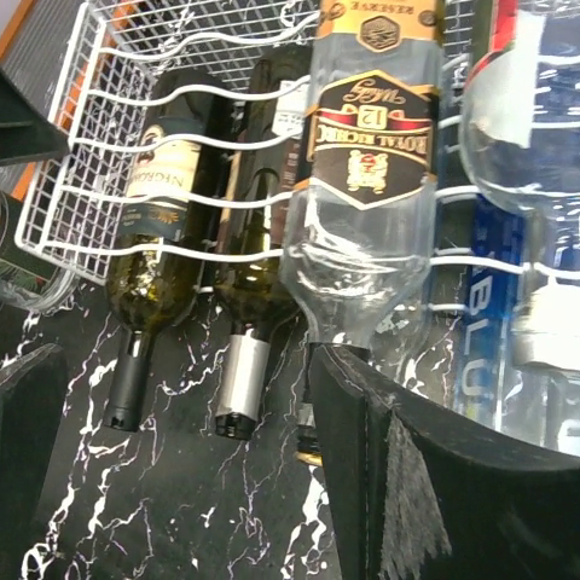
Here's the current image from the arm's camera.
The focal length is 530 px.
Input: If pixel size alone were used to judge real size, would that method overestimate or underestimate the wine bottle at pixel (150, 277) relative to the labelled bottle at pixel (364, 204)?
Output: Underestimate.
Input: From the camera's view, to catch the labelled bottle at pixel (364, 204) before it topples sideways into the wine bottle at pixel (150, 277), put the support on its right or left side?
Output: Left.
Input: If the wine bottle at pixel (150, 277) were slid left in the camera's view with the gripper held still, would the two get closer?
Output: No.
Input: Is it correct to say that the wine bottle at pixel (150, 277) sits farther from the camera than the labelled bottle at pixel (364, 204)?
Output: Yes.
